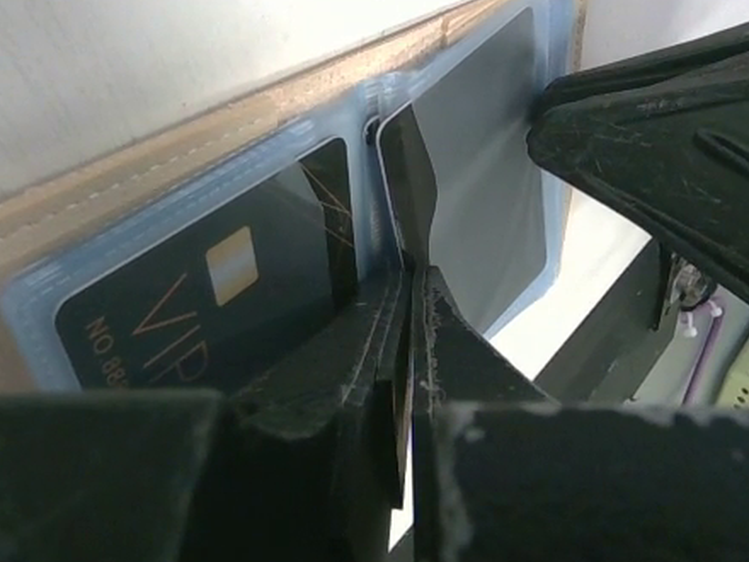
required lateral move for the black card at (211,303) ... left
